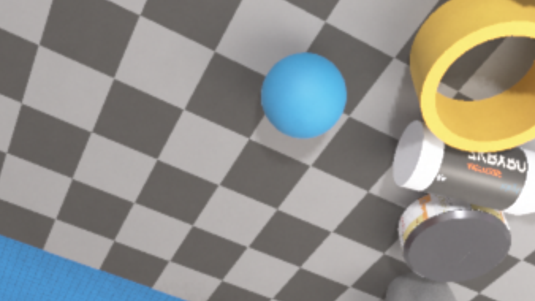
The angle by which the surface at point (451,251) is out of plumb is 90 degrees.
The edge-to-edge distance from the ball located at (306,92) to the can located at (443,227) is 0.121 metres.
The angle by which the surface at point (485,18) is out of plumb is 1 degree.
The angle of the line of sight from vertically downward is 38 degrees.
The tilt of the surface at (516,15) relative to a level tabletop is 88 degrees.
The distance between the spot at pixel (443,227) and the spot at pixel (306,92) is 0.173 metres.
